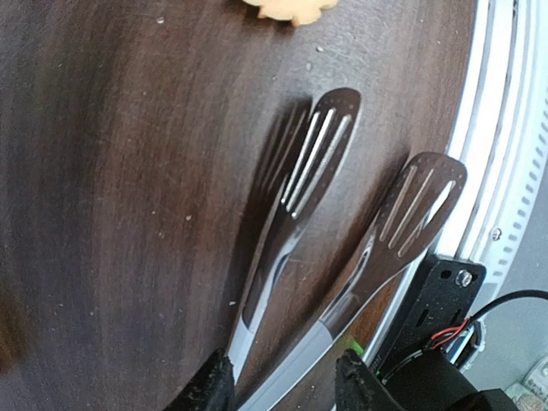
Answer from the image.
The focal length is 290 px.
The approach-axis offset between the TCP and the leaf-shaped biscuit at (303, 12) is 2.4 inches.
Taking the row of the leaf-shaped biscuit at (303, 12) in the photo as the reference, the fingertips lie below it.
